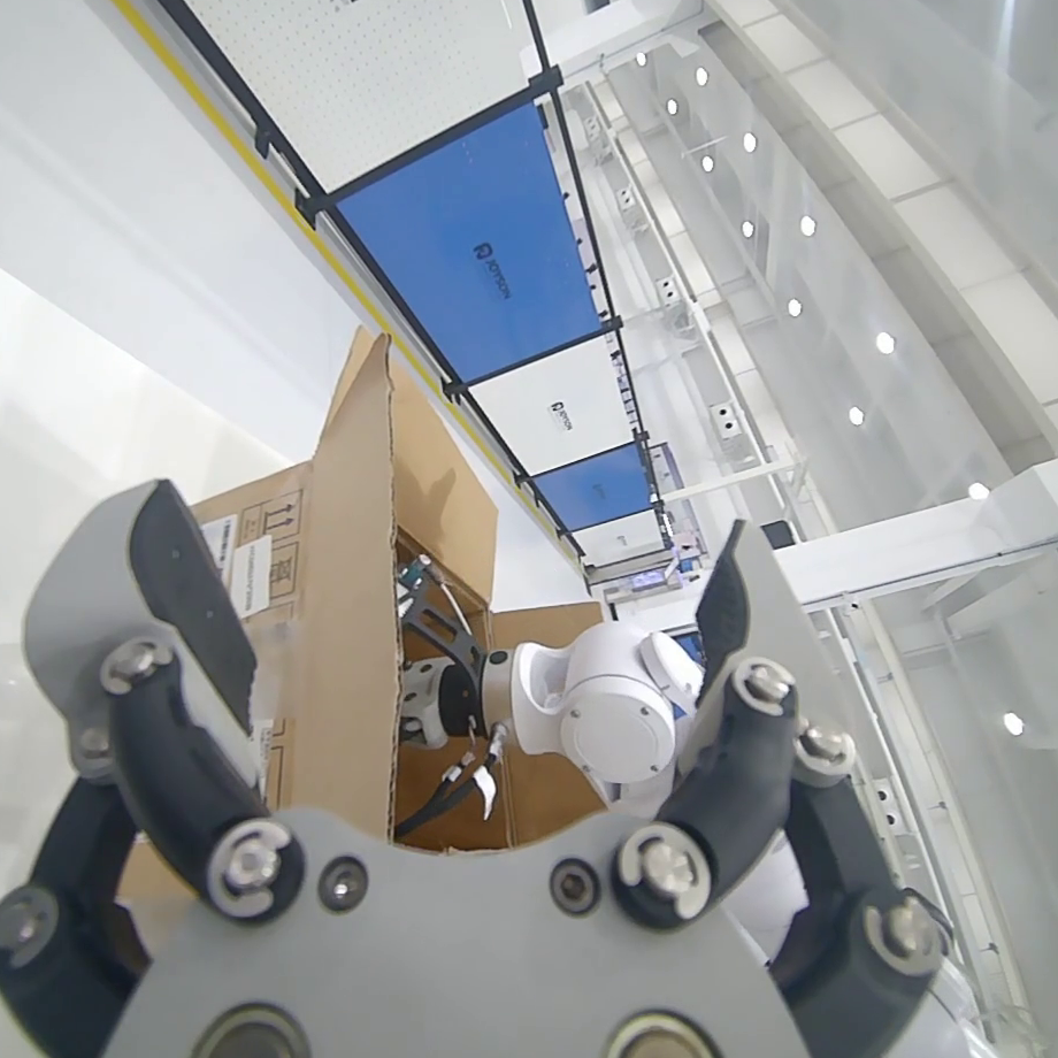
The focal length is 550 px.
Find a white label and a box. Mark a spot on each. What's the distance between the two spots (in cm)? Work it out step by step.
White label: pixel (252, 559), depth ≈ 33.9 cm
Box: pixel (308, 546), depth ≈ 31.9 cm
Gap across the image ≈ 4.2 cm
Depth gap = 33.9 - 31.9 = 2.0 cm
Total distance = √(gap across the image² + depth gap²) = √(4.2² + 2.0²) = 4.7 cm
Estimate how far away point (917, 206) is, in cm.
491.9
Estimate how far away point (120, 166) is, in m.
1.389
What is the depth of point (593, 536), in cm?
556.1
